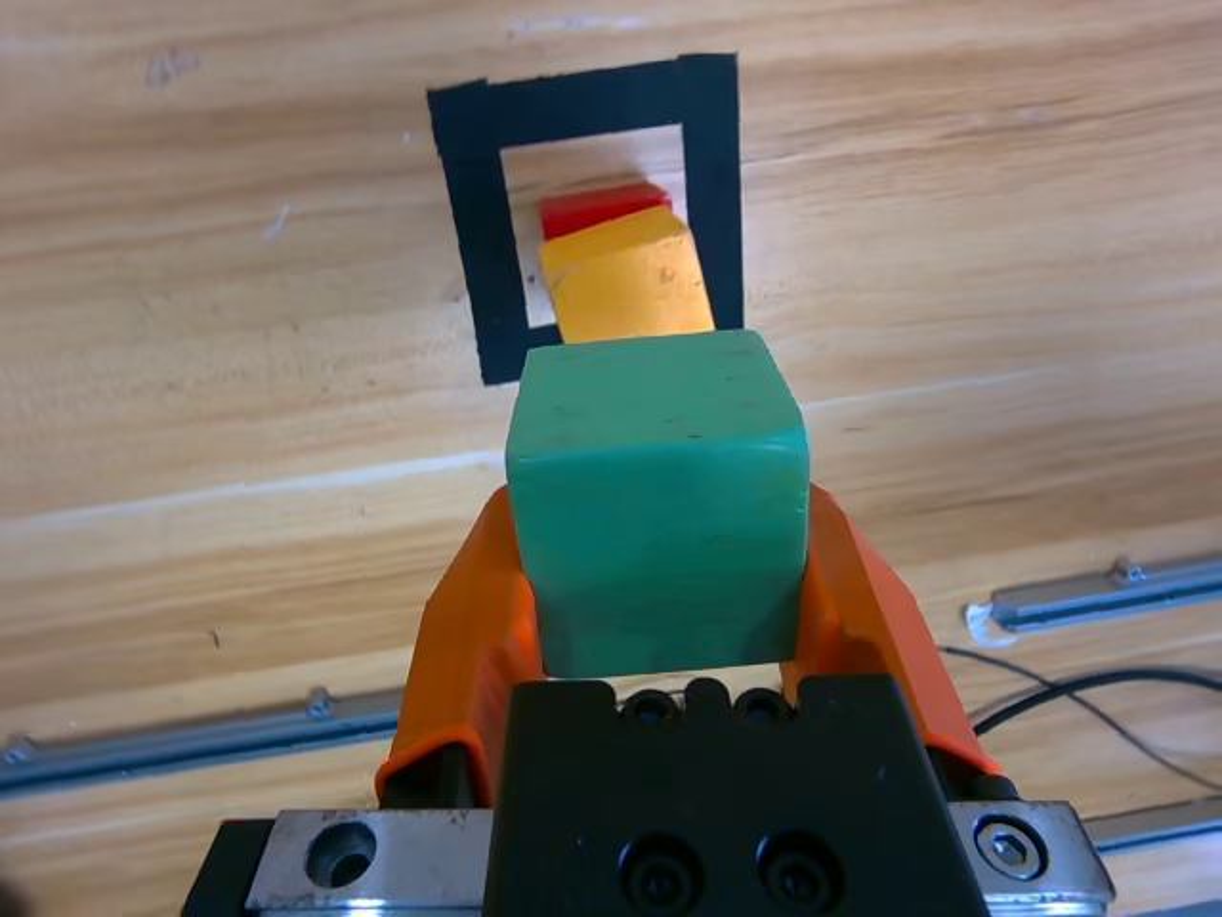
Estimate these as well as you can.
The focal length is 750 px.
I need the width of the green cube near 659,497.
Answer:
4cm
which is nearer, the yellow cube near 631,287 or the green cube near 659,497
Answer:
the green cube
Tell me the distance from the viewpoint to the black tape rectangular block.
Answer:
26cm
